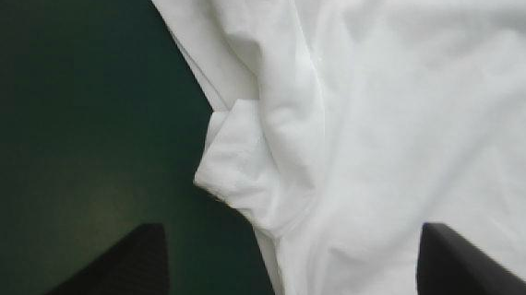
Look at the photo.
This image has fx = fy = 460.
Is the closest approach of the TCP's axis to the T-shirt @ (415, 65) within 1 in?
No.

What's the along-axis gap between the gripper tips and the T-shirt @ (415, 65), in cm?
Along where the gripper points, the separation between its tips and the T-shirt @ (415, 65) is 18.8 cm.

